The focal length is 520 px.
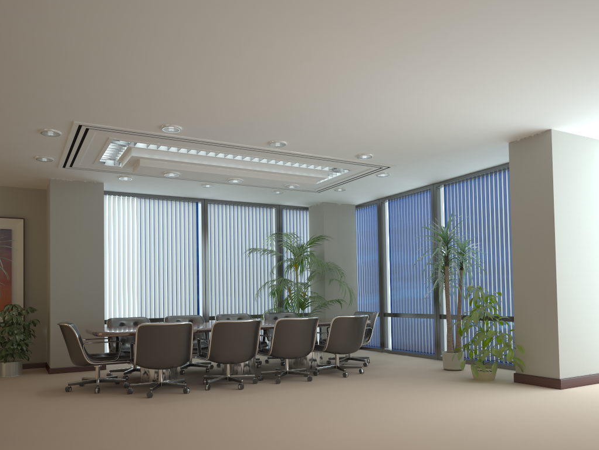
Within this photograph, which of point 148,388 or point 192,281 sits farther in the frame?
point 192,281

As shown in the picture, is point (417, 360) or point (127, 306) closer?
point (417, 360)

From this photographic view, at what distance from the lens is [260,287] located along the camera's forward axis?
9.68m

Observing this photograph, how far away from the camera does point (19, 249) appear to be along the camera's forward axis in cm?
863

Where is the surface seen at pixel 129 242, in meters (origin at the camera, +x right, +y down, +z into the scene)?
(-3.08, 0.32, 9.39)

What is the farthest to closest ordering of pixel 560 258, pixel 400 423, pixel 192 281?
pixel 192 281
pixel 560 258
pixel 400 423

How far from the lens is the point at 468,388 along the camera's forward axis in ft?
19.6

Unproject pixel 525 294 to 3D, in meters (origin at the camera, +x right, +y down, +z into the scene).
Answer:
(2.79, 0.86, 6.34)

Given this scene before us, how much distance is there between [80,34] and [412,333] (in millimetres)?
7521

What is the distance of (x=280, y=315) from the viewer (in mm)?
9018

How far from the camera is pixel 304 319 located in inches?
260

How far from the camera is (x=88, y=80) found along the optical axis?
468 cm

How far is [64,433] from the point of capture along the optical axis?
4231 millimetres

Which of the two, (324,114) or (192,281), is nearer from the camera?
(324,114)

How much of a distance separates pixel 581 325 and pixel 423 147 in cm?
293

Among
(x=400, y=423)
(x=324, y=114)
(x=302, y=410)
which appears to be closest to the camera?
(x=400, y=423)

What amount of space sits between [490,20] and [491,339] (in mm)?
4433

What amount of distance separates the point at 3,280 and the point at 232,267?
3.99 meters

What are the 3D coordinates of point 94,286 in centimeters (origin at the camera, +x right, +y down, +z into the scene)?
(-330, 99, 828)

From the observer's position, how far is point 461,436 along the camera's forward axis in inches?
154

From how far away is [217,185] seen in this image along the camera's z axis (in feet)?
29.4

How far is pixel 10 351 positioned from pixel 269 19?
21.2 feet

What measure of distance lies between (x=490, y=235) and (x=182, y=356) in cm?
506
